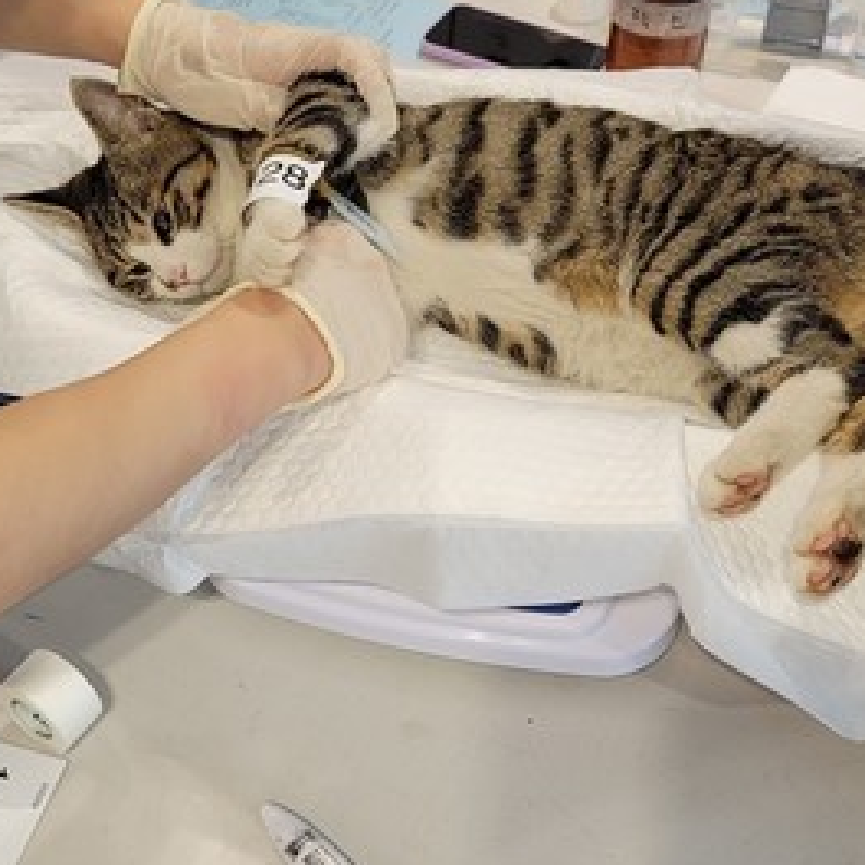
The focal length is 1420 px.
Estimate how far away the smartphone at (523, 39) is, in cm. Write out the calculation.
Edge pixels: (428, 28), (601, 67)
Physical size across the view: about 14.4 cm
Size in the image = sqrt((601 - 428)^2 + (67 - 28)^2) = 177 px
Depth = focal length * physical size / size in the image = 1420 * 14.4 / 177 = 115.5 cm
